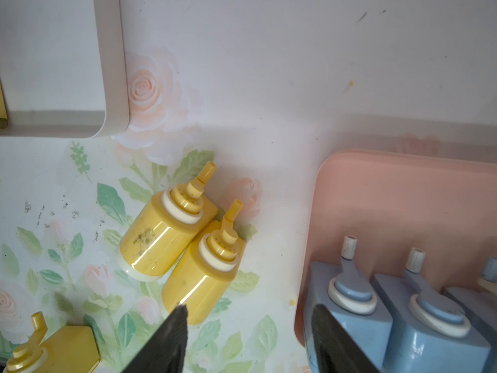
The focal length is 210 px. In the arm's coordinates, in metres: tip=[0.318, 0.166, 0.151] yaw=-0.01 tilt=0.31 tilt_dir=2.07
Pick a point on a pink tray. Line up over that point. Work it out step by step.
Pink tray: at (466, 211)
Going straight down, the gripper lands at: (270, 217)
Gap right in the image ≈ 0.186 m
Gap up in the image ≈ 0.017 m
Image right, in the arm's axes = (cos(yaw), sin(yaw)) = (cos(-0.01), sin(-0.01)) = (1.000, -0.010)
Image up, in the arm's axes = (-sin(yaw), cos(yaw)) = (0.010, 1.000)
Move = gap right × image right + gap up × image up = 0.186 × (1.000, -0.010) + 0.017 × (0.010, 1.000) = (0.186, 0.015) m
New position = tip + move = (0.318, 0.166) + (0.186, 0.015) = (0.504, 0.181) m
Length of the move = √(0.186² + 0.015²) = 0.187 m
Already lined up (within 0.02 m)? 0.187 ≥ 0.02, so no
